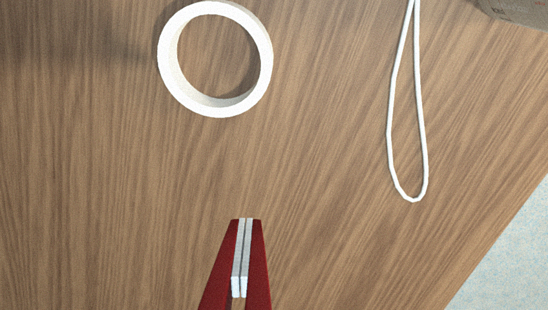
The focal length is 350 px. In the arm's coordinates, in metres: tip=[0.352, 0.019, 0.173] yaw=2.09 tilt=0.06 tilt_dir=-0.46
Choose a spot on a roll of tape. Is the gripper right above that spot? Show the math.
Roll of tape: pixel (185, 86)
Spot straight below the gripper: (271, 87)
Error right in the picture ≈ -0.075 m
Error up in the picture ≈ 0.002 m
Picture right, in the arm's axes = (cos(yaw), sin(yaw)) = (cos(2.09), sin(2.09)) = (-0.496, 0.868)
Picture up, in the arm's axes = (-sin(yaw), cos(yaw)) = (-0.868, -0.496)
Move = error right × picture right + error up × picture up = -0.075 × (-0.496, 0.868) + 0.002 × (-0.868, -0.496) = (0.035, -0.066) m
Goal = tip + move = (0.352, 0.019) + (0.035, -0.066) = (0.387, -0.047) m
Distance to move = √(0.035² + (-0.066)²) = 0.075 m
Lined up (within 0.02 m)? 0.075 ≥ 0.02, so no
